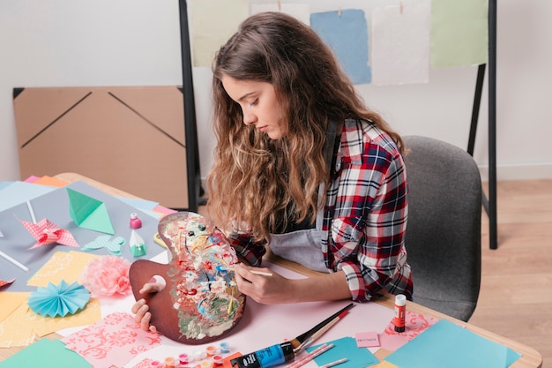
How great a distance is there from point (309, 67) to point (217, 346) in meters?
0.60

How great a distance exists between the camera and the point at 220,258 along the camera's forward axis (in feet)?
4.64

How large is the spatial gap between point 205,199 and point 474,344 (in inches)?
85.6

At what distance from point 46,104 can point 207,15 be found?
101 cm

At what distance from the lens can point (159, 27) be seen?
10.3ft

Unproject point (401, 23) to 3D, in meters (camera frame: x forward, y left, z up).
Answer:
(2.81, -0.53, 0.67)

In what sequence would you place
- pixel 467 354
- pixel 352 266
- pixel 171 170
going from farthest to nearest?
pixel 171 170
pixel 352 266
pixel 467 354

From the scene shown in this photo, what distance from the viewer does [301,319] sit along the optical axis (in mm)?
1381

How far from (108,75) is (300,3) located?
984 mm

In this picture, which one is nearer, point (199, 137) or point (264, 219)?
point (264, 219)

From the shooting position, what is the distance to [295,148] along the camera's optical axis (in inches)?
57.2

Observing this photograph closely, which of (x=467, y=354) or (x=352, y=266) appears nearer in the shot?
(x=467, y=354)

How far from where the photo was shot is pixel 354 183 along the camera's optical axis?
1440mm

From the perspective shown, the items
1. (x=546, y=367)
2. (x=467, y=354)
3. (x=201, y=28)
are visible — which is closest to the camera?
(x=467, y=354)

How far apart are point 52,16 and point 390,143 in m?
2.26

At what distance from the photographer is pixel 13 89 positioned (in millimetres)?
3240

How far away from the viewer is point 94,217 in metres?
1.78

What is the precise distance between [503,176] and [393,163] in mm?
2286

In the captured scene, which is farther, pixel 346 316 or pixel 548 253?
pixel 548 253

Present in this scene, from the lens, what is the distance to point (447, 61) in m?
2.84

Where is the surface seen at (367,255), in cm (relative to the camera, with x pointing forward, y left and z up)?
(147, -20, -16)

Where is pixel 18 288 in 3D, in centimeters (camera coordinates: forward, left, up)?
(151, 58, -24)

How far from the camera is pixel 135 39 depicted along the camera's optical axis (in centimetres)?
317
